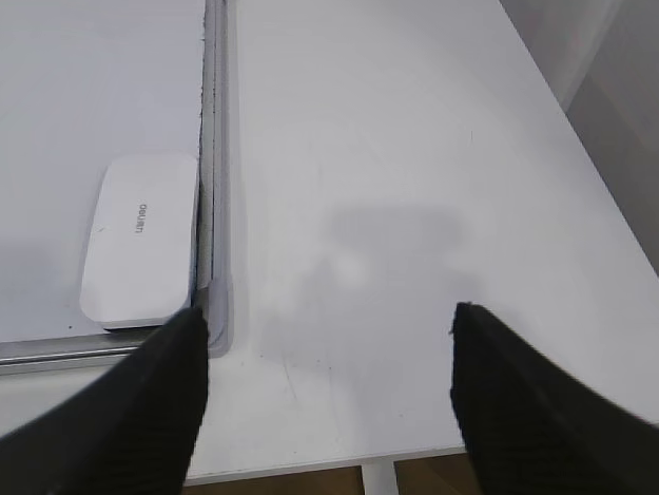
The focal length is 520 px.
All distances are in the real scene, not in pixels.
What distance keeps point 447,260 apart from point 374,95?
7.24 inches

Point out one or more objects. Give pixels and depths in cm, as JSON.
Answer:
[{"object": "white table", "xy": [415, 154], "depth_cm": 42.9}]

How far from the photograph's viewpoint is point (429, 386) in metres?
0.318

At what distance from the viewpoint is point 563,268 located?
1.210 ft

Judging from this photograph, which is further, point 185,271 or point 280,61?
point 280,61

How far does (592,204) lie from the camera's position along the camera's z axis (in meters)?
0.405

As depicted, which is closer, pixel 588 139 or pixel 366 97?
pixel 366 97

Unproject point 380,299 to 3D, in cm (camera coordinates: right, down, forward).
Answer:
(3.4, 3.5, 35.1)

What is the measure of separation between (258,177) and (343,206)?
72 millimetres

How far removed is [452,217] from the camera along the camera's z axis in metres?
0.392

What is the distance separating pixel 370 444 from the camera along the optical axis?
0.298 metres

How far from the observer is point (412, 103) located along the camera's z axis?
1.526 feet

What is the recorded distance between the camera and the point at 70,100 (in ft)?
1.439

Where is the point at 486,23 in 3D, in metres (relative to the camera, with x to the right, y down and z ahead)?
(0.166, -0.237, 0.542)

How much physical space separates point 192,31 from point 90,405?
492 mm

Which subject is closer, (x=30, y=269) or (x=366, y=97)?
(x=30, y=269)

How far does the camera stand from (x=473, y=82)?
0.485m

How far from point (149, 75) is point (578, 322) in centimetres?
39.9
